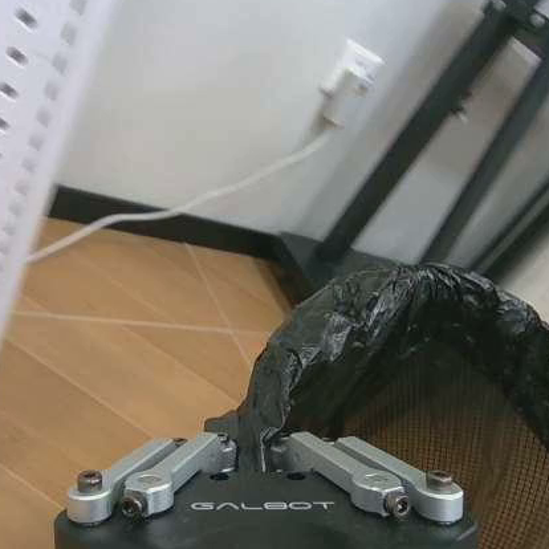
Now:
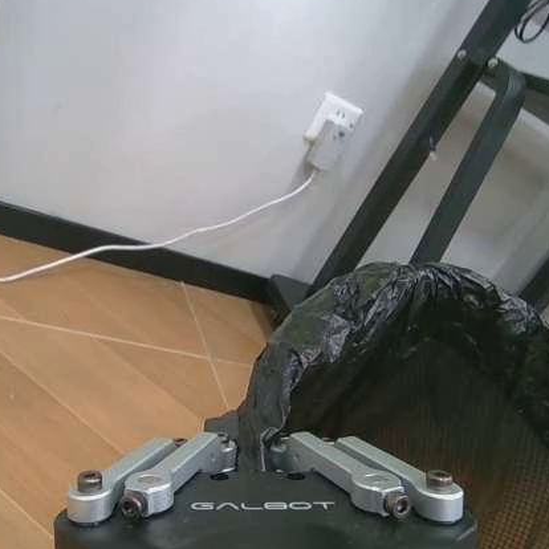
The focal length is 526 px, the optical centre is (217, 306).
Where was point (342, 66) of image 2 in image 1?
[368, 12]
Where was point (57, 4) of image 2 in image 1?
out of view
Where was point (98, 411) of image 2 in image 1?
[146, 411]
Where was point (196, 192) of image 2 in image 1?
[207, 152]
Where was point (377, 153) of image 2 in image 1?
[391, 103]
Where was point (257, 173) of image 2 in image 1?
[271, 128]
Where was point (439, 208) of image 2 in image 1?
[470, 178]
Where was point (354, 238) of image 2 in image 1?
[369, 197]
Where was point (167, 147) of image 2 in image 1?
[179, 105]
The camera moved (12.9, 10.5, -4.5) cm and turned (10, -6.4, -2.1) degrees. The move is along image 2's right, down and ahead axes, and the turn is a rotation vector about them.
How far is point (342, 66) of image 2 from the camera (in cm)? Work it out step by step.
Same point in image 1: (368, 12)
Lens distortion: small
Corrected for the turn = (368, 12) rotated by (-10, 6.4, 2.1) degrees = (428, 121)
Parallax in x = 428 − 342 = 86 px
Pixels from centre = 428 − 217 = 211 px
Depth = (focal length × move right − pixels from centre × move ahead) ÷ parallax = (526 × 12.9 − 211 × (-4.5)) ÷ 86 = (6785.4 − (-949.5)) ÷ 86 = 7734.9 ÷ 86 = 89.9 cm
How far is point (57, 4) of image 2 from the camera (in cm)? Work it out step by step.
Same point in image 1: out of view, so can't triangulate
Depth ≈ 73.5 cm
